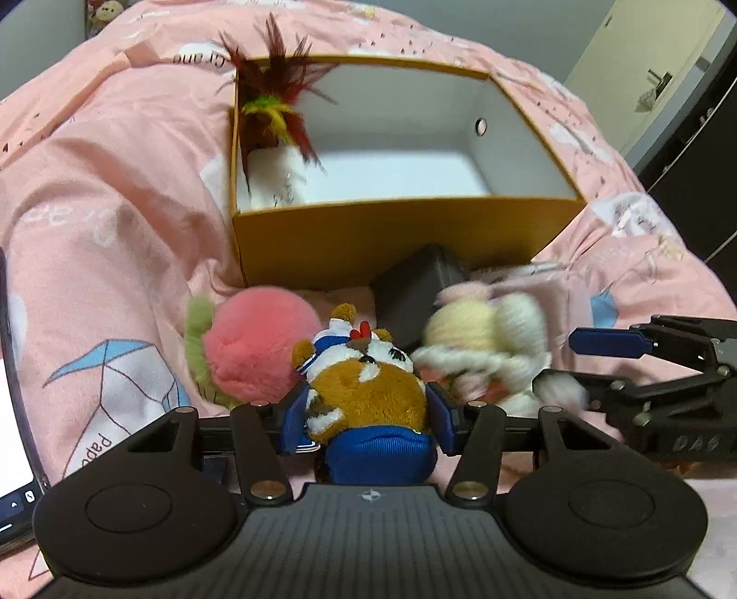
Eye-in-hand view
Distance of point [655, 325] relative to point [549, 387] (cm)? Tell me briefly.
~9.0 cm
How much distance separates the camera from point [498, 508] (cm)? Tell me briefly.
5.4 cm, roughly.
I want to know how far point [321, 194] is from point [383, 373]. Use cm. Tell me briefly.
About 23.8 cm, straight-line.
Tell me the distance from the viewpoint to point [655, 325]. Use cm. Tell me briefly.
Depth: 15.9 cm.
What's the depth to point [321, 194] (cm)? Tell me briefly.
About 32.7 cm.
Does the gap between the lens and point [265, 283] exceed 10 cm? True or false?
true
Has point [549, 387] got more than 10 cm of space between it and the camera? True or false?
true
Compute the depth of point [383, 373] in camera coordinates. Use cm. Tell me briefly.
The depth is 14.1 cm.
